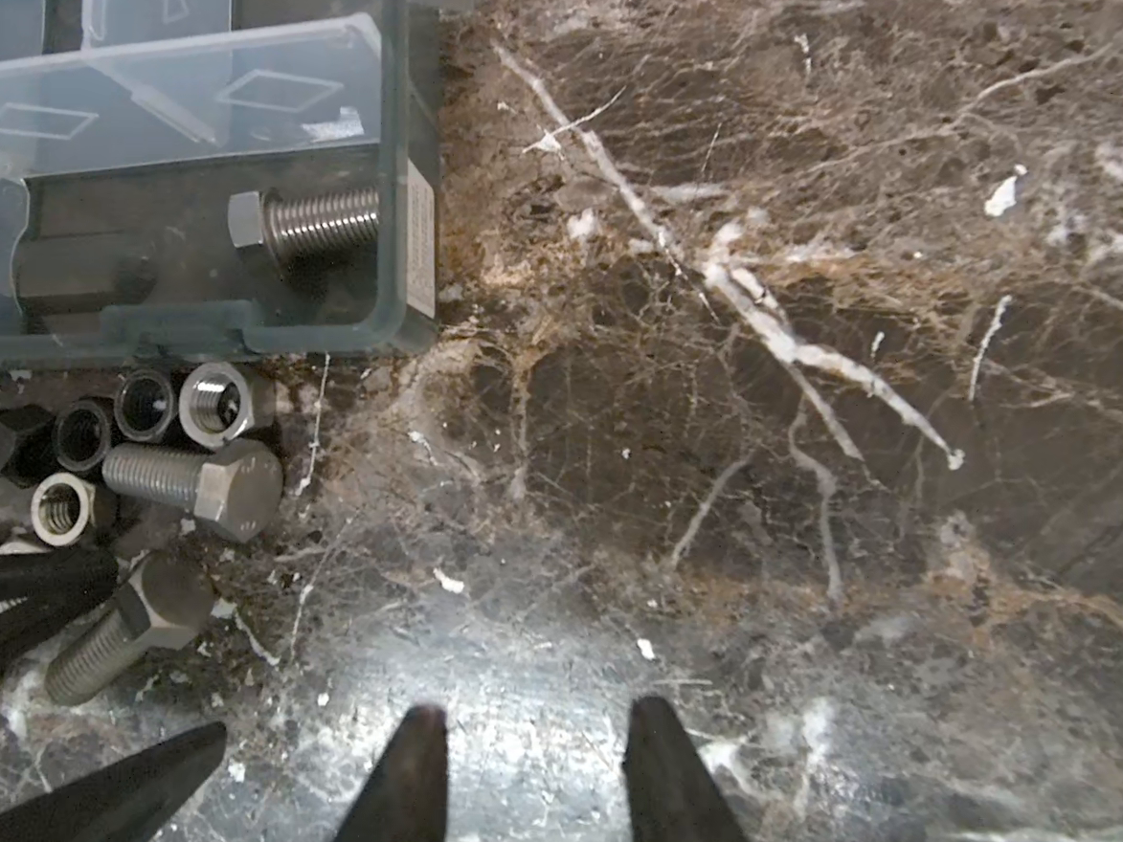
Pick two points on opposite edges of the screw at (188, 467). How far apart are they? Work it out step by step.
Actual span ≈ 4.6 cm
Edge pixels: (136, 446), (278, 505)
Apparent span = √((278 - 136)² + (505 - 446)²) = 154 px
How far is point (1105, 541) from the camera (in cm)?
16.1
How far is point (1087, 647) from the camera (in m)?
0.159
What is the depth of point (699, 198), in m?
0.186
